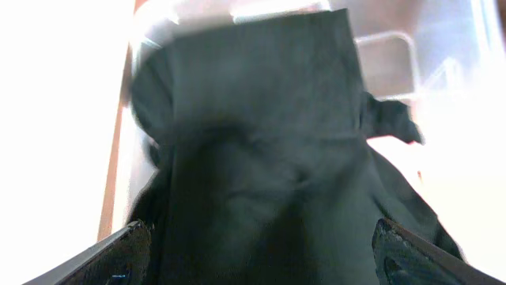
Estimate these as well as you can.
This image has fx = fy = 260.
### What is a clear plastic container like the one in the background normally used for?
It is normally used for storing or holding things.

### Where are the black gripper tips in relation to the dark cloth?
They are in front of the dark cloth, one at the lower left and one at the lower right.

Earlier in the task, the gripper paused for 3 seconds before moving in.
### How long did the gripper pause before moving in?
It paused for 3 seconds.

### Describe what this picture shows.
A blurry close-up shows a dark, bunched piece of cloth between two black gripper tips, with what looks like a clear plastic container and a bright white area around it.

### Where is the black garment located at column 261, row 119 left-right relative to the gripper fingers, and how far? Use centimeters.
right 0.6 cm

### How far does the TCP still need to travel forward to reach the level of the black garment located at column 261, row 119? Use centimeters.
around 14.6 cm

